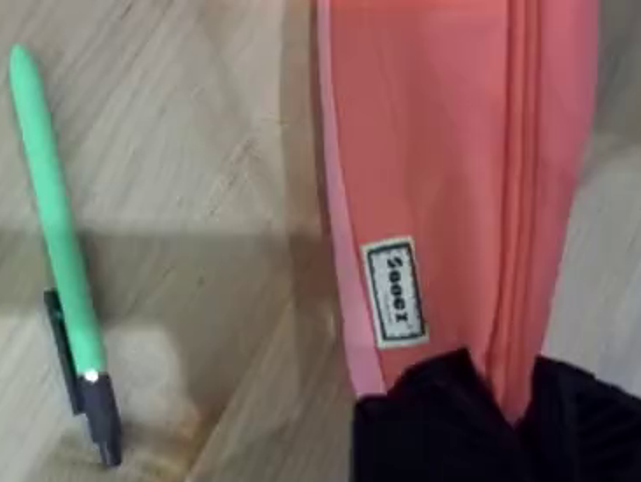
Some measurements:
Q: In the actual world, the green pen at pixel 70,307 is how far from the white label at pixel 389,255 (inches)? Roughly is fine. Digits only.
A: 4
